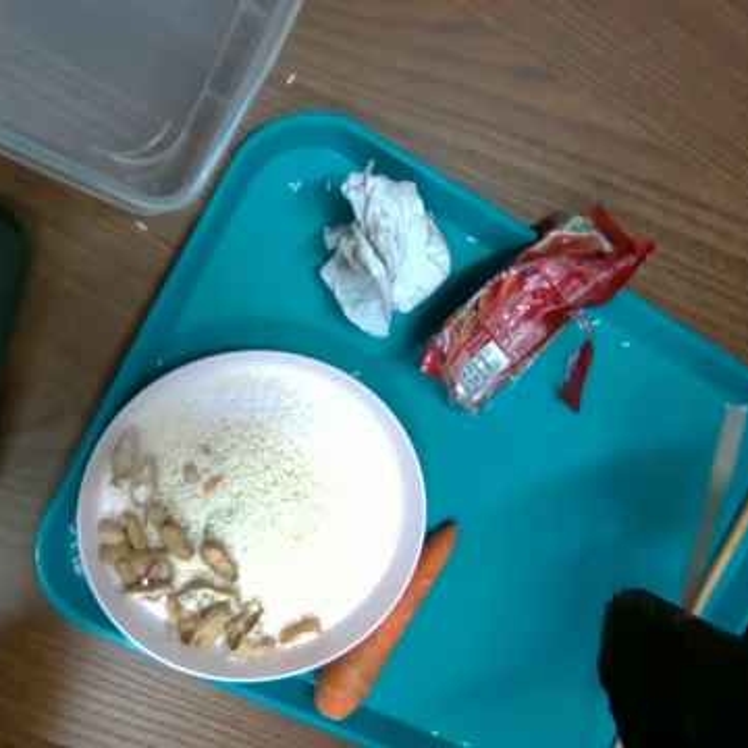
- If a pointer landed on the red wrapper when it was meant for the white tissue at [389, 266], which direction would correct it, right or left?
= left
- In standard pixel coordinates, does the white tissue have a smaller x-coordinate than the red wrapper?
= yes
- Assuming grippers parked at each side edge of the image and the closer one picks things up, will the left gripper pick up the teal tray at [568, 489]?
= no
